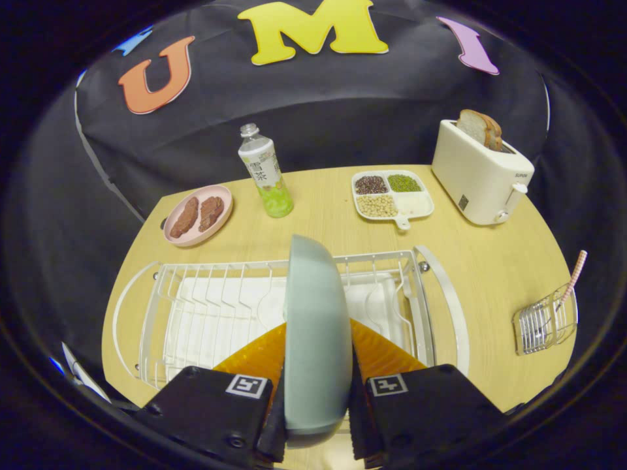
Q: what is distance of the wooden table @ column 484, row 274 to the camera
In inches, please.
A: Maybe 10.4 inches.
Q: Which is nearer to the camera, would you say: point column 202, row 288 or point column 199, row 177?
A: Point column 202, row 288 is closer.
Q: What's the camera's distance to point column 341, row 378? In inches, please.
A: It's roughly 2.8 inches from the lens.
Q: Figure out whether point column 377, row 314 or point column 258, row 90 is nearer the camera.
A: Point column 377, row 314, I think.
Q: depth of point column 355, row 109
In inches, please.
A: Estimated at 18.2 inches.
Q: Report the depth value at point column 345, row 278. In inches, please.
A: Approximately 11.8 inches.
